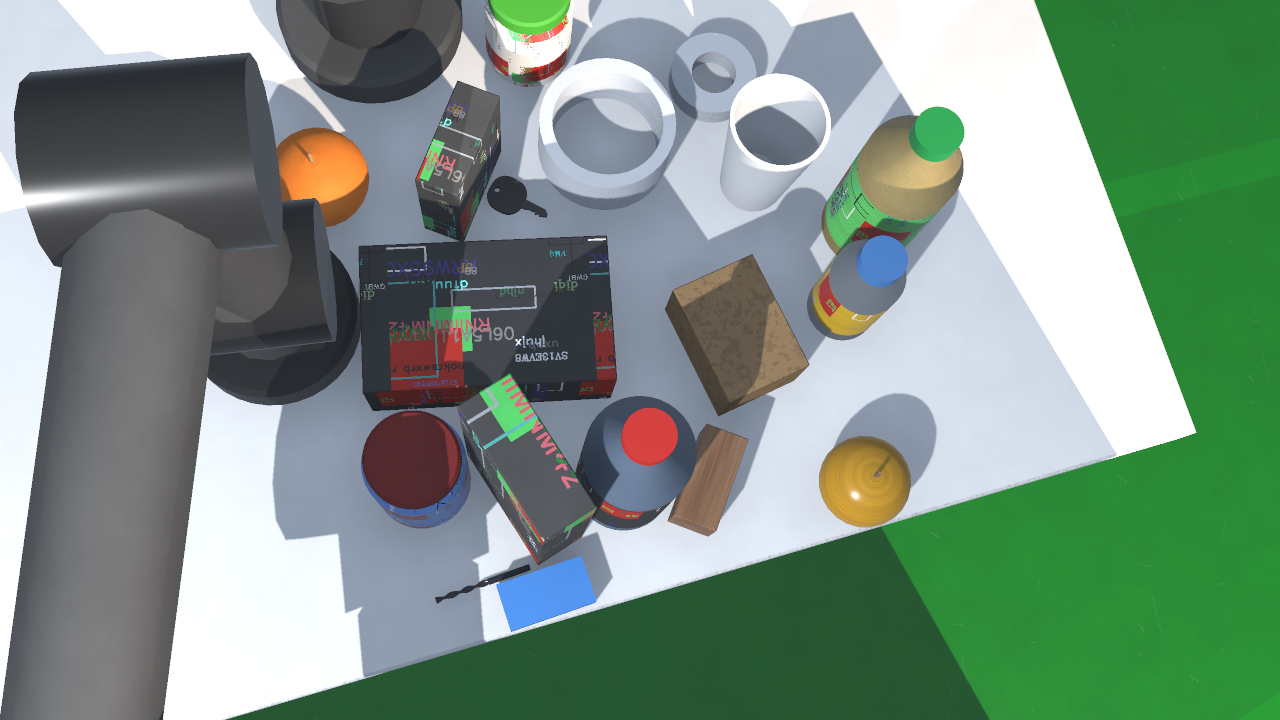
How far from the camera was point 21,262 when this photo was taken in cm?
92.1

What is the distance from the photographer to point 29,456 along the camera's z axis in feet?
2.933

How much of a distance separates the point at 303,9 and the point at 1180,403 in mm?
676

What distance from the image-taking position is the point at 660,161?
3.041 ft

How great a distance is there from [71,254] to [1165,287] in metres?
1.385

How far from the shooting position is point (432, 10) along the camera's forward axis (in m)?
0.950

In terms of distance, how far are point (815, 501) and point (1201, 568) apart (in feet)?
2.792

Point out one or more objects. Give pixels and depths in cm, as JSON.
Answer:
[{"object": "bottle", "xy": [858, 287], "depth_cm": 86.9}]

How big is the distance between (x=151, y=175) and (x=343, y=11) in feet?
1.133

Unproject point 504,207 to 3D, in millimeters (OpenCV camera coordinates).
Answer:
(-95, -107, 957)

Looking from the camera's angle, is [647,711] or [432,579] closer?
[432,579]

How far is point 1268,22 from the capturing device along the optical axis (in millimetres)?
1749

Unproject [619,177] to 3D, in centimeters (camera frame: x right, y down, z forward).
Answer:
(-1.4, -12.3, 92.2)

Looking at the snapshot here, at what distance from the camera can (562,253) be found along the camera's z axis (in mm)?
889

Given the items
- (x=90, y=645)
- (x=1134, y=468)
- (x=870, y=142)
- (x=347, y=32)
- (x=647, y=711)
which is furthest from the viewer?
(x=1134, y=468)

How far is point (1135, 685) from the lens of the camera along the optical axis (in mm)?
1546

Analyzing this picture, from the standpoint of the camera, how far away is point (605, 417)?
31.03 inches
